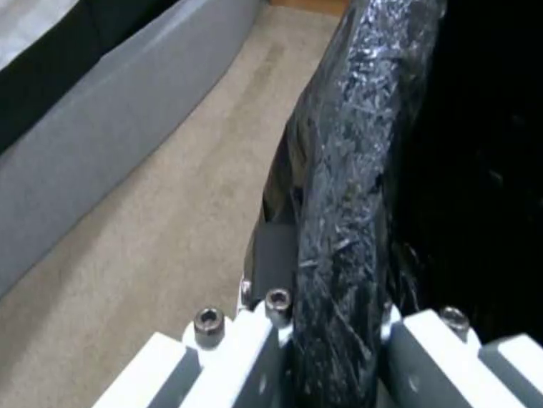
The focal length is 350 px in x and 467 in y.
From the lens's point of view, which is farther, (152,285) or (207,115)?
(207,115)

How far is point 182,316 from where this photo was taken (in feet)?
1.88

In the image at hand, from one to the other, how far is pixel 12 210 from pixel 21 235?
4.2 centimetres

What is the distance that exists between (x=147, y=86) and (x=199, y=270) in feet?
1.05

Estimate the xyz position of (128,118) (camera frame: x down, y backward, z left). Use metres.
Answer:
(-0.129, -0.711, 0.288)

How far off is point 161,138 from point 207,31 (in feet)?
0.74

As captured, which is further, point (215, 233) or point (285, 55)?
point (285, 55)

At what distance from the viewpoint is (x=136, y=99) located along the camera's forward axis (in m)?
0.71

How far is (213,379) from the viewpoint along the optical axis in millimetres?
72

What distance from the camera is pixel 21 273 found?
60.3 cm

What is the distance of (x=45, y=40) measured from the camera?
536 mm

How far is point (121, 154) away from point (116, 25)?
186mm

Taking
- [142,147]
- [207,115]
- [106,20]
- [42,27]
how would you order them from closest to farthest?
[42,27] < [106,20] < [142,147] < [207,115]

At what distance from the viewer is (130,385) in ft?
0.23

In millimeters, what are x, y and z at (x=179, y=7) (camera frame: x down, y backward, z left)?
(-326, -785, 202)

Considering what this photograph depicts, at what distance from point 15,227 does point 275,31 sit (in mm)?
797

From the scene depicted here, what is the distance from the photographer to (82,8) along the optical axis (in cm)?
59.0

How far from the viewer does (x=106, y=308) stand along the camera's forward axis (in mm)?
581

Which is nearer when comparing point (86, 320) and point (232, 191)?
point (86, 320)

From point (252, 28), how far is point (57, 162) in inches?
26.78

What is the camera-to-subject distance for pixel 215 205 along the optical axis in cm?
70.6

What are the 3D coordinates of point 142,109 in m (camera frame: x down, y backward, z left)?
(-0.148, -0.735, 0.269)

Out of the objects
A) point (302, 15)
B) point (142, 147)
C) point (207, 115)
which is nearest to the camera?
point (142, 147)
